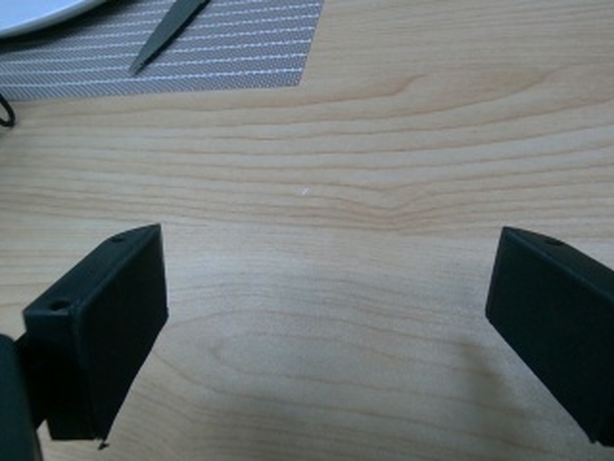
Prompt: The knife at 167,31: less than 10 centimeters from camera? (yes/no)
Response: No.

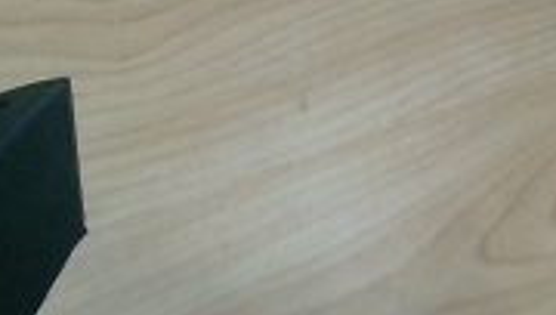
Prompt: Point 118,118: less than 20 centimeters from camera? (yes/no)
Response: Yes.

